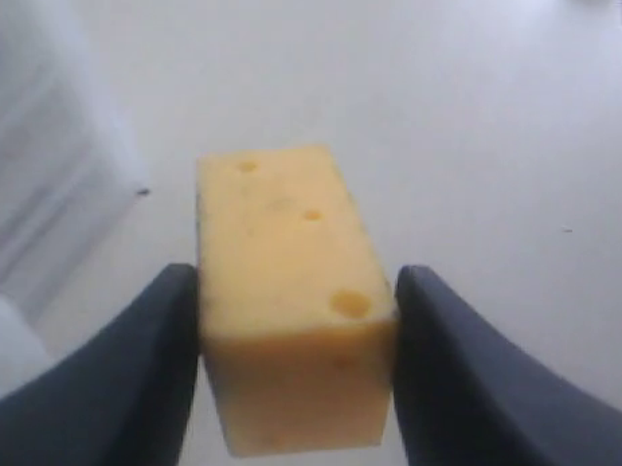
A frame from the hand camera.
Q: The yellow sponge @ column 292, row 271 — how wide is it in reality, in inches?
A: 1.3
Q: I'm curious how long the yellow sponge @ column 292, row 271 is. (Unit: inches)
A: 2.4
